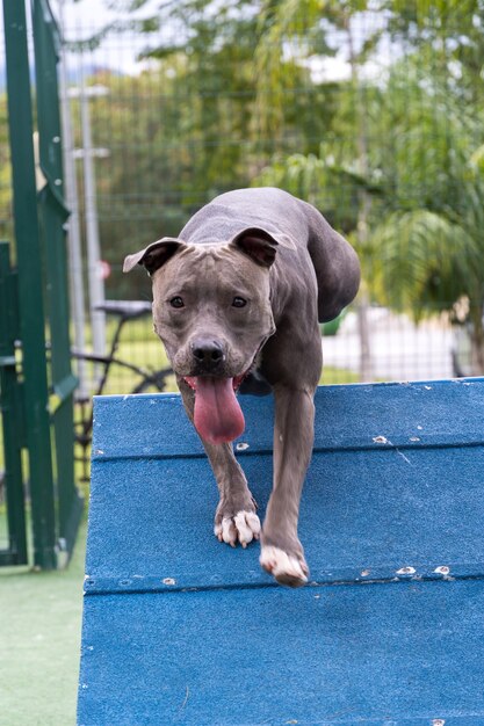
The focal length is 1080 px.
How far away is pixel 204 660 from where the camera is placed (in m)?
2.68

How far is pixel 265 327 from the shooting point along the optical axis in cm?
261

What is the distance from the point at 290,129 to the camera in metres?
7.88

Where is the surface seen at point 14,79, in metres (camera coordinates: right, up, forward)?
(-1.04, 1.30, 4.93)

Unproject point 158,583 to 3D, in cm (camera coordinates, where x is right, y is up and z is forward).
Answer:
(-22, -59, 286)

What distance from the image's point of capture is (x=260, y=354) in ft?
9.43

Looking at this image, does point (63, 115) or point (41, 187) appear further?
point (63, 115)

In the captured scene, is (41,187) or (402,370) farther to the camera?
(402,370)

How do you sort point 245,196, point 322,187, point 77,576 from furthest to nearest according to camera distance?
1. point 322,187
2. point 77,576
3. point 245,196

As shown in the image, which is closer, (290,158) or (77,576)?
(77,576)

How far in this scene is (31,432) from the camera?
5145 mm

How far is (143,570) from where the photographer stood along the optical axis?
2.89 metres

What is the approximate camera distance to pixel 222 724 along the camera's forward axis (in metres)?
2.52

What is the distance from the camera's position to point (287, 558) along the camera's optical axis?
253cm

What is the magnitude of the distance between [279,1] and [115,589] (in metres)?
6.81

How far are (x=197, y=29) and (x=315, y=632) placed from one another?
572 centimetres

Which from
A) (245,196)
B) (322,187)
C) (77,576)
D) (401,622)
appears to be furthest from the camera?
(322,187)

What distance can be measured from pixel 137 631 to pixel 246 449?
81 centimetres

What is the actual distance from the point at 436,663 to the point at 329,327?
8350 millimetres

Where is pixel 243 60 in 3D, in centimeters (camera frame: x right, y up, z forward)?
(1, 213, 761)

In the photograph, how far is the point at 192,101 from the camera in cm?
757

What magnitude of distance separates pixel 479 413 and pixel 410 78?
4382 millimetres

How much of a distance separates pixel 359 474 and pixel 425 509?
242 mm
